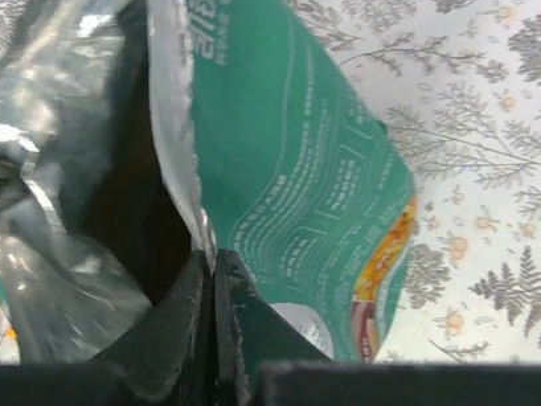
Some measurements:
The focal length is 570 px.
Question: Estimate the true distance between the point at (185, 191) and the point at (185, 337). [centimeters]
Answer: 5.4 centimetres

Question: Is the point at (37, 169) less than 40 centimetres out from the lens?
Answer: Yes

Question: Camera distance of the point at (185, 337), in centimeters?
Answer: 8.6 centimetres

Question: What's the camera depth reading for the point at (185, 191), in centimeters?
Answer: 13.4 centimetres

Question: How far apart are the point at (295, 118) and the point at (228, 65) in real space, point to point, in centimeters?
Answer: 4.5 centimetres

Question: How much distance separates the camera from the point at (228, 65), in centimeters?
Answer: 18.0 centimetres

